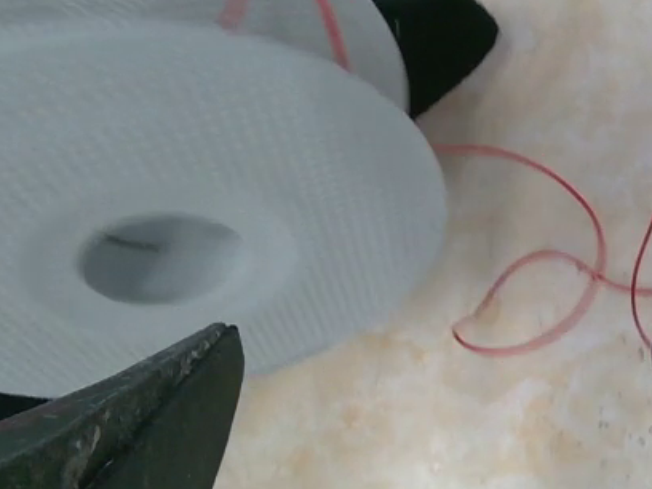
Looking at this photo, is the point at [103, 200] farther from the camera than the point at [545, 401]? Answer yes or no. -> No.
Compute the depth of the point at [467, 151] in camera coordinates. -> 0.415 m.
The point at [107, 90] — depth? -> 0.186 m.
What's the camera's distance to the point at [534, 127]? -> 0.388 m.
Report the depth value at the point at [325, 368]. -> 0.452 m.
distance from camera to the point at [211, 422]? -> 0.135 m.
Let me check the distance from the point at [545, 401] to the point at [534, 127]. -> 0.156 m.
